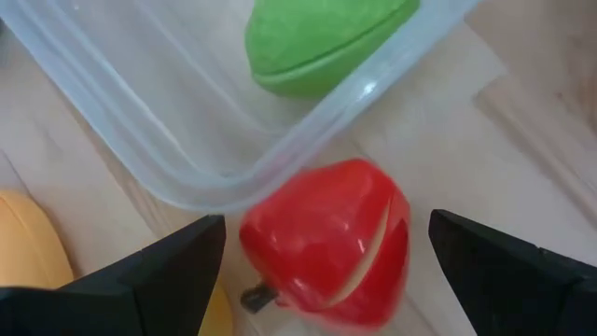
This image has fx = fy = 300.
Which way is the light green fruit at 322,37 from the fingertips, left or right, and how far in centimeters? Leave out the unit. Use signs: + is right. -0.4
how far in front of the tool tip is the light green fruit at 322,37, along the approach
Give it in centimeters. Leave out the unit. 0.8
If I wanted my jaws lined up with the red fruit at 326,243, how far would I slide sideways in centimeters? Leave out the unit. Use signs: + is right. -0.3
